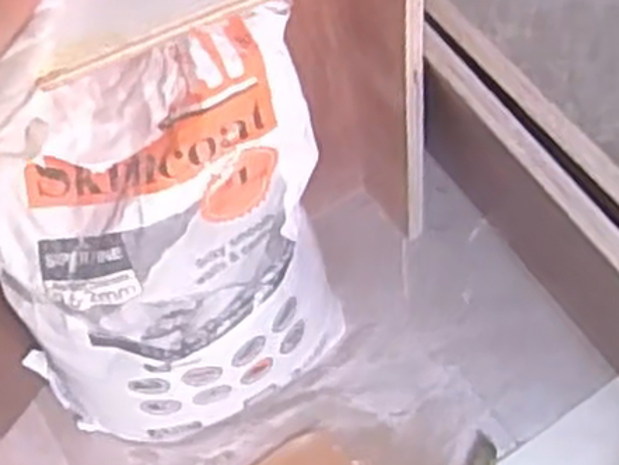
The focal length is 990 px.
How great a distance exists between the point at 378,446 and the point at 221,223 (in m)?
0.29

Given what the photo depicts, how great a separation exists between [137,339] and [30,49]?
0.32m

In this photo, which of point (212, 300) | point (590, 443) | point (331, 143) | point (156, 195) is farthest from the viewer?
point (331, 143)

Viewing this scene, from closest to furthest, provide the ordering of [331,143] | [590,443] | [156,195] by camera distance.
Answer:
[156,195], [590,443], [331,143]

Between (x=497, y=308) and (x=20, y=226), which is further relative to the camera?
(x=497, y=308)

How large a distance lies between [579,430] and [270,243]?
33.2 cm

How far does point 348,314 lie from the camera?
3.043ft

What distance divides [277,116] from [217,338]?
178 millimetres

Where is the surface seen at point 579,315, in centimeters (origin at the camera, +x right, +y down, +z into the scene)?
(25.0, 7.7, 89.7)

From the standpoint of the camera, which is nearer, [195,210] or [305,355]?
[195,210]

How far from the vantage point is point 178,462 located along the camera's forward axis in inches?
34.61

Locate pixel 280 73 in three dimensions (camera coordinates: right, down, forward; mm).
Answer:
(-18, -102, 642)

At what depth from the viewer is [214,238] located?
690mm

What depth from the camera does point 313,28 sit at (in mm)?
791

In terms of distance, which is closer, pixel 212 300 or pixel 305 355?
pixel 212 300

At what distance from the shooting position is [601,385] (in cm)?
86.0

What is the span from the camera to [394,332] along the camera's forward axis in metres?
0.91

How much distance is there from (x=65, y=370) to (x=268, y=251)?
0.625ft

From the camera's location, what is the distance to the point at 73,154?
2.135ft

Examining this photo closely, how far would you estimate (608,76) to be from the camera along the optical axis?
3.410 ft

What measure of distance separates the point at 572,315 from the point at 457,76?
28.6 centimetres

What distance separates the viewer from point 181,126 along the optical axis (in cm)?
61.6

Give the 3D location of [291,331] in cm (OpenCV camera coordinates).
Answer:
(-1.4, 8.1, 81.2)
